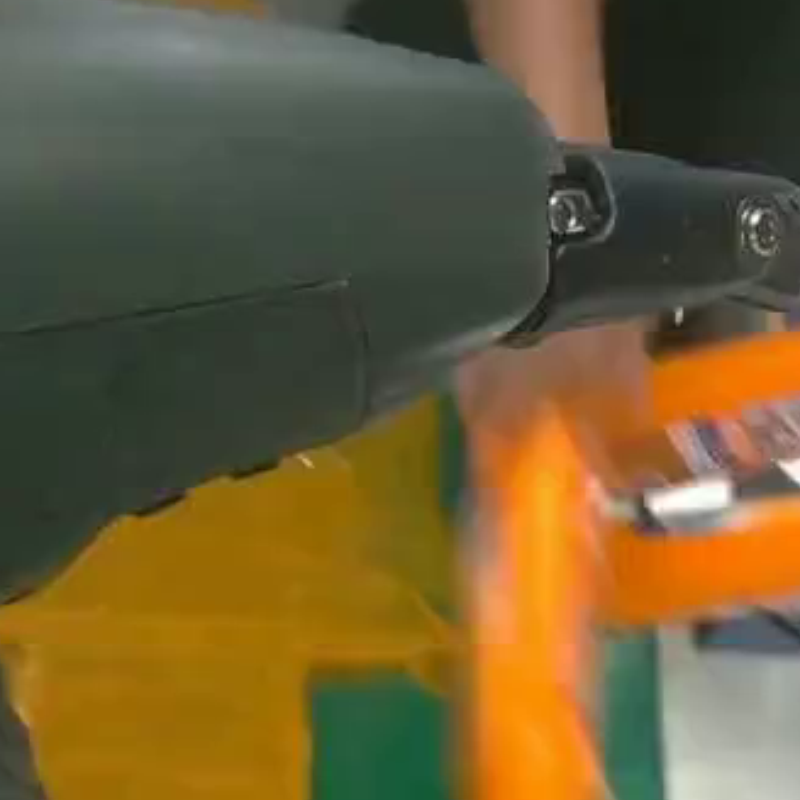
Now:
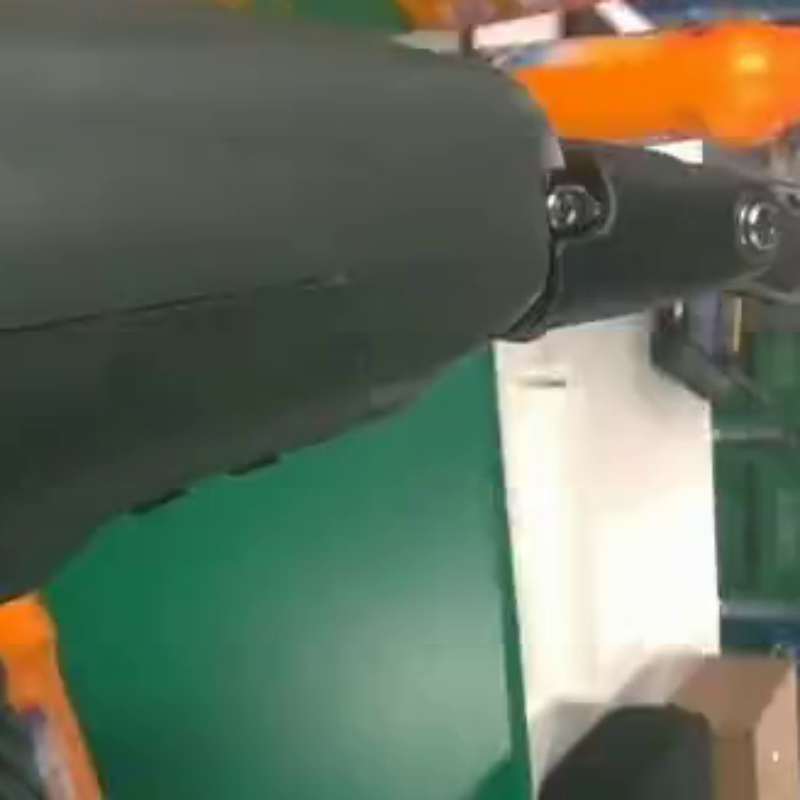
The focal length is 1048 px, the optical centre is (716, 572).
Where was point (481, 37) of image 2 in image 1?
[656, 503]
